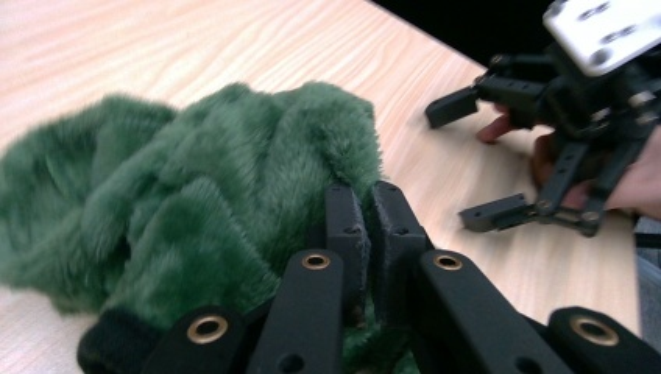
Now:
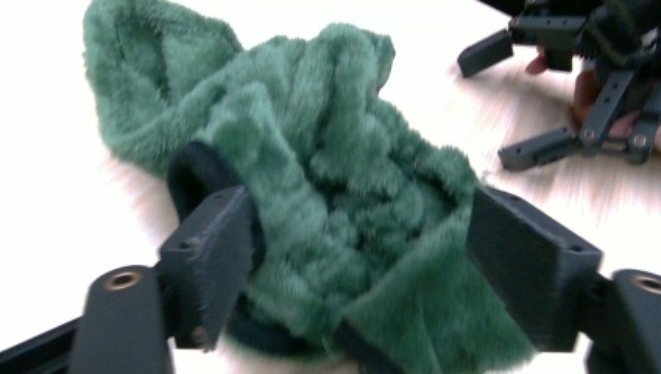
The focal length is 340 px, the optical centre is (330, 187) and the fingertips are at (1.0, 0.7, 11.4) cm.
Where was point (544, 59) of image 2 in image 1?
[508, 118]
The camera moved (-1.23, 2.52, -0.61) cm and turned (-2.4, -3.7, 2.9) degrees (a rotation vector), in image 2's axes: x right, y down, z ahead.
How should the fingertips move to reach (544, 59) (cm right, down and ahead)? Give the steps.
Match in image 1: (508, 118)
Lens distortion: small
Corrected for the turn = (508, 118) rotated by (2.4, 3.7, -2.9) degrees = (535, 90)
Parallax in y = 90 - 59 = 31 px
Pixels from centre = 90 - 187 = -97 px
Depth = (focal length × move down - pixels from centre × move ahead) / parallax = (340 × 2.52 - (-97) × (-0.61)) / 31 = (856.8 - 59.17) / 31 = 797.63 / 31 = 25.7 cm
Right of the camera ≈ 16.4 cm
Down from the camera ≈ -9.8 cm
From the fingertips = (right, down, depth) - fingertips = (16.4, -9.8, 25.7) - (1.0, 0.7, 11.4) = (15.4, -10.5, 14.3) cm
Is that point where the fingertips would close? no
